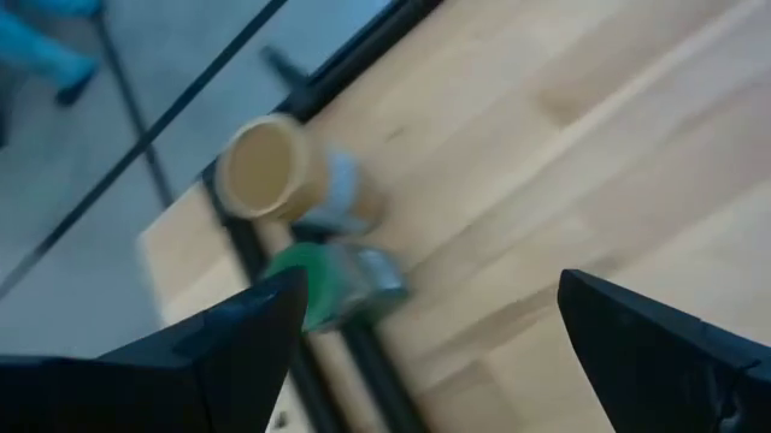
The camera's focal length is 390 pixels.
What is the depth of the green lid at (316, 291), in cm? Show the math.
Actual span ≈ 4.4 cm
Edge pixels: (285, 249), (334, 314)
Span in pixels = √((334 - 285)² + (314 - 249)²) = 81 px
Depth = focal length · actual span / span in pixels = 390 · 4.4 / 81 = 21.2 cm
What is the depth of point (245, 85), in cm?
157.3
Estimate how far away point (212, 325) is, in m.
0.073
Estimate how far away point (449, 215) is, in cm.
29.2
